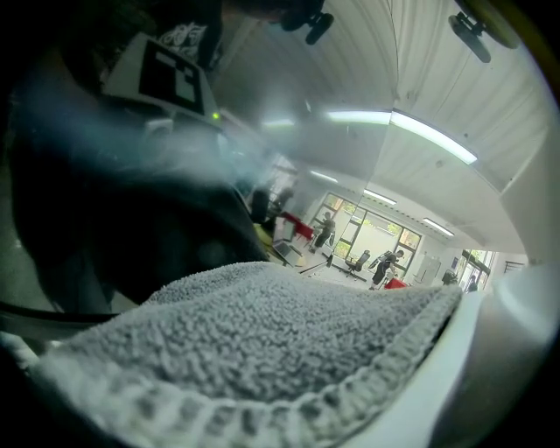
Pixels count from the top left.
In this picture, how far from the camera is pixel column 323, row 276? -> Around 3.62m.
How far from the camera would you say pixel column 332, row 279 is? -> Around 3.63m.
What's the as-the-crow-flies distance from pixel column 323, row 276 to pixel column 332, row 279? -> Around 0.31m.
